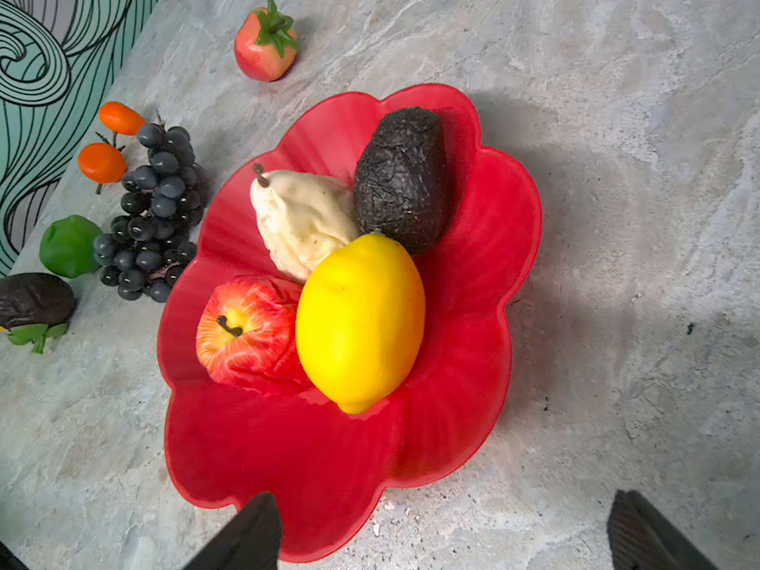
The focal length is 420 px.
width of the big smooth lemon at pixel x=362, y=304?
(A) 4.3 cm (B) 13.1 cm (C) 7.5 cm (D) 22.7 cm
C
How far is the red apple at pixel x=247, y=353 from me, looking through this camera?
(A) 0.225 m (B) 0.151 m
A
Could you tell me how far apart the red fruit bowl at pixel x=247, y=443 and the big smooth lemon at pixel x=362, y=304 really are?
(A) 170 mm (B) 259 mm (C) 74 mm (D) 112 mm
D
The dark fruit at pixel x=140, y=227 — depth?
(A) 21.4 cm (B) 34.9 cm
B
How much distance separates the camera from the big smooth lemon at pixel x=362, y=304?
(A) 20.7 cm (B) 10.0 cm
A
